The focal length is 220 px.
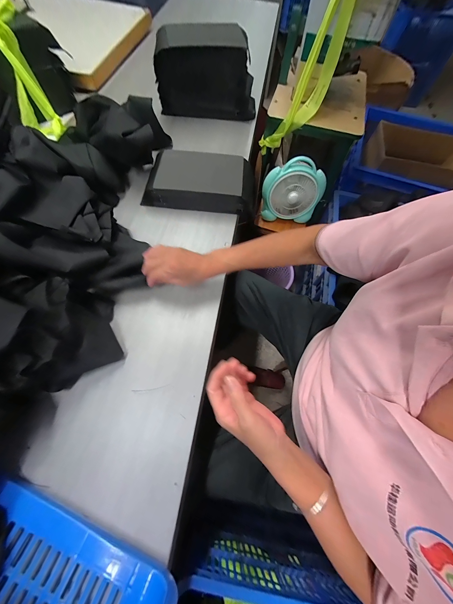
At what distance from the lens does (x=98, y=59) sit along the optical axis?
3.566 feet

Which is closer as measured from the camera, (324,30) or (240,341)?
(324,30)

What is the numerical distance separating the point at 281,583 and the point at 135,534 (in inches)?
14.69

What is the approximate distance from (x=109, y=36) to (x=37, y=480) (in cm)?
165.9

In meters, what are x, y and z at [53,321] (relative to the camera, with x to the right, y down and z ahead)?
(-0.273, 0.030, 0.350)

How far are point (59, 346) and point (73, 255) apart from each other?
166 millimetres

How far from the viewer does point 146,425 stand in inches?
15.59

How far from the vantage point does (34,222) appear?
0.41 meters

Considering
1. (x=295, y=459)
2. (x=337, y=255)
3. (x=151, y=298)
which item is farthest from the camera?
(x=151, y=298)

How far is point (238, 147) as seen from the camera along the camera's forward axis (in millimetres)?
727

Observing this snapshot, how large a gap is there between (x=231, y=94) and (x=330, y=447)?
0.92 meters

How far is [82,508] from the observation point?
0.34 m

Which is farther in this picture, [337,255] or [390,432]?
[337,255]

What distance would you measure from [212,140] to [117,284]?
576mm

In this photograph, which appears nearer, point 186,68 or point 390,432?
point 390,432

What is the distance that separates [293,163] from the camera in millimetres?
793

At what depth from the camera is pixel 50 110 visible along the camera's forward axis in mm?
614

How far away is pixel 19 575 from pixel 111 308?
39.0 cm

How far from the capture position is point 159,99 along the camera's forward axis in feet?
2.36

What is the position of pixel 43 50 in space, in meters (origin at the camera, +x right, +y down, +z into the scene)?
(-0.511, -0.702, 0.620)

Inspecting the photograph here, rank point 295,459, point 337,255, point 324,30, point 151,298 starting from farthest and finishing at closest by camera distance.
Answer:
1. point 324,30
2. point 151,298
3. point 337,255
4. point 295,459

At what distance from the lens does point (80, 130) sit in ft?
1.76

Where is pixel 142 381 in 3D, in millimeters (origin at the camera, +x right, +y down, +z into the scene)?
(-158, 148, 415)
